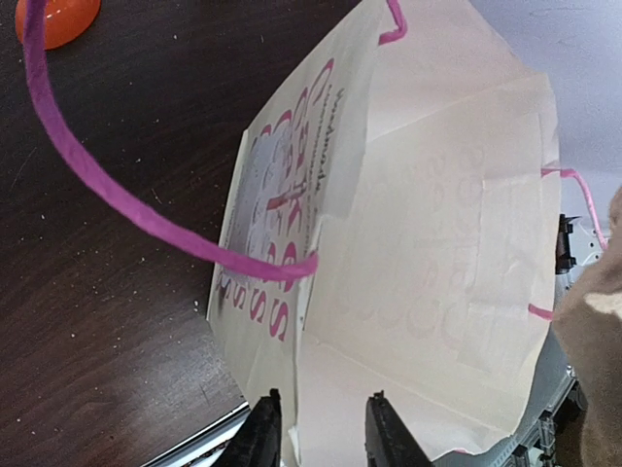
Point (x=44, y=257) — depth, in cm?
25.3 cm
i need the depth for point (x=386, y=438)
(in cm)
6.7 cm
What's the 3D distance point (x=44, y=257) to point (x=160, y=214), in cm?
13.9 cm
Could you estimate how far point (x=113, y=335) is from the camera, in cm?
28.2 cm
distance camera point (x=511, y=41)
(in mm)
482 mm
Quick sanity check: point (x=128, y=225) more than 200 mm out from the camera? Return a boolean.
True
